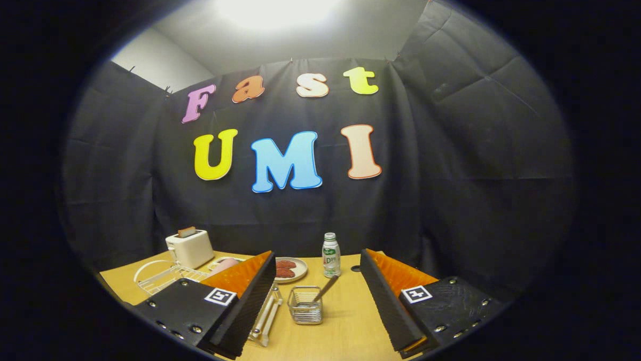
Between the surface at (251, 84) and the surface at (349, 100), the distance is 62.2 cm.
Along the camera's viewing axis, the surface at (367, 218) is 76.2 cm out.
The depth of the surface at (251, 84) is 88.4 cm.
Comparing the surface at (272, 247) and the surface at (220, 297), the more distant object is the surface at (272, 247).
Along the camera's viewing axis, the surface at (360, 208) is 76.8 cm out.
